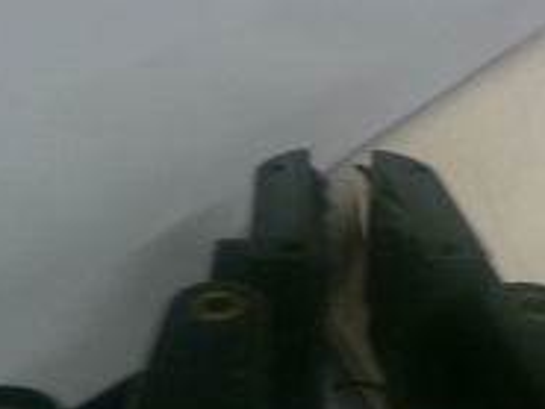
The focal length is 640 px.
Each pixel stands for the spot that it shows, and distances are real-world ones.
The vector from pixel (410, 286) to pixel (343, 69) has a length of 7.8 cm.
For pixel (478, 392) versus pixel (248, 192), the deeper object is pixel (248, 192).
Pixel (89, 139) lies at roughly 13.4 cm from the camera.
For pixel (86, 351) versus pixel (343, 69), closer to the camera is pixel (86, 351).
